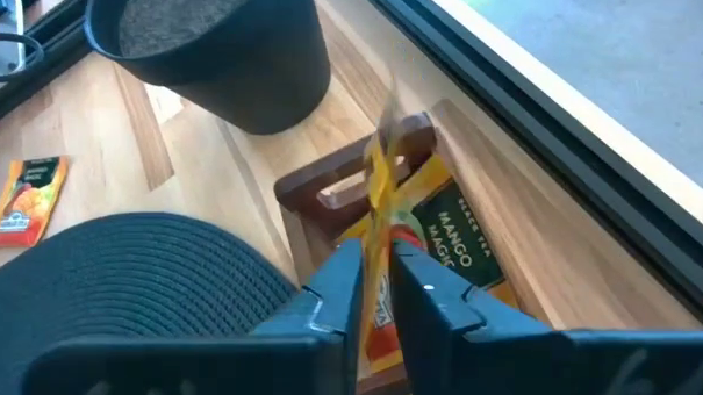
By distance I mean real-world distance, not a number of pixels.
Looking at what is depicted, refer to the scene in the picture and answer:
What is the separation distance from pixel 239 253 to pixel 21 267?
190 mm

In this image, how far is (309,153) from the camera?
238 mm

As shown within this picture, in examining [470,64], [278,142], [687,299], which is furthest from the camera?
[278,142]

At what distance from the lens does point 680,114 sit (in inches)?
37.46

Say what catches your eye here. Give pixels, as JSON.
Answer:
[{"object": "upright orange sachet", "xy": [381, 208]}]

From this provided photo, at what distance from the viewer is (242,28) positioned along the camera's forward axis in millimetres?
163

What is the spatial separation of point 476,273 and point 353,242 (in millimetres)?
50

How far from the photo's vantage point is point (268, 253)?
0.219 metres

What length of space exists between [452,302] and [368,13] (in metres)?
0.252

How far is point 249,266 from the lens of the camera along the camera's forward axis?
8.63 inches

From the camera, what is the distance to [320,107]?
0.251m

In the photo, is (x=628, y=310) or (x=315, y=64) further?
(x=315, y=64)

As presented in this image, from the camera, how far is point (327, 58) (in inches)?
9.64

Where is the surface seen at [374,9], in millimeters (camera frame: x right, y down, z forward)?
(16, -134, 270)

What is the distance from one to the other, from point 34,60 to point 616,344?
1.597ft

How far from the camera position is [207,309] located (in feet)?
0.708

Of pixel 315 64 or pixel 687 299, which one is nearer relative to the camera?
pixel 687 299

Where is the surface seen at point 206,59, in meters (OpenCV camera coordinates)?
(-0.065, -0.061, 0.167)
